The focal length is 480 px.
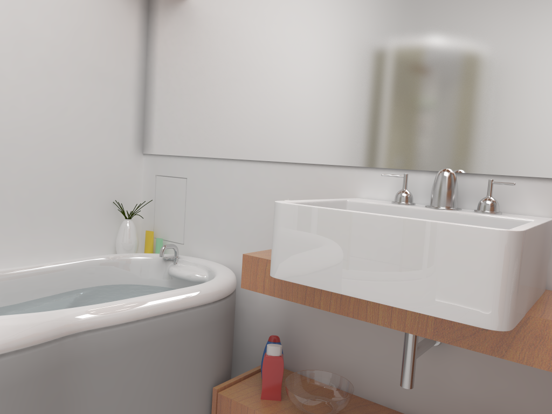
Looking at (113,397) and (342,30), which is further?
(342,30)

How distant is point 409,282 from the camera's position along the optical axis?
1.13 meters

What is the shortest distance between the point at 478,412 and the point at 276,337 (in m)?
0.76

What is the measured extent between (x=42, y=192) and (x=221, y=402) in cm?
121

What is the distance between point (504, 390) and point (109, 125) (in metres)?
2.03

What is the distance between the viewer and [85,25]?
2.22m

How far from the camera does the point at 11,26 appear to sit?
197cm

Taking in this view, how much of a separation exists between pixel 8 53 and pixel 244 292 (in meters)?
1.41

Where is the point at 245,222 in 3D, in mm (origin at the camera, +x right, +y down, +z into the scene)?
(-137, 71, 2146)

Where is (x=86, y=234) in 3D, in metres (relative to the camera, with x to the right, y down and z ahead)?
(-0.93, 0.13, 2.34)

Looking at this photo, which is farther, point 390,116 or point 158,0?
point 158,0

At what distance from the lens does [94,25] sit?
2.25 metres

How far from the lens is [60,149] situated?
219 cm

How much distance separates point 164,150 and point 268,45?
79 centimetres

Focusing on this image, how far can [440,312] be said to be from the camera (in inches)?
42.8

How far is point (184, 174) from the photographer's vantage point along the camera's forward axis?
238 centimetres

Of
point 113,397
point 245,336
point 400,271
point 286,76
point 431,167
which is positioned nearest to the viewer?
point 400,271

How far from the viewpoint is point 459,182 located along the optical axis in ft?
5.19

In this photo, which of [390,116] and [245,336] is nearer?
[390,116]

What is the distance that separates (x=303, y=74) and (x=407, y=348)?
1116 mm

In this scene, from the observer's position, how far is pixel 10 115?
6.56 ft

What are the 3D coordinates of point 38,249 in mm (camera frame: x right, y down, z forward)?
(-1070, 191, 2153)

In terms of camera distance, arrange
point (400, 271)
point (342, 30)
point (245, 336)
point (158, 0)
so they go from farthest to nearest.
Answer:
point (158, 0) > point (245, 336) > point (342, 30) > point (400, 271)
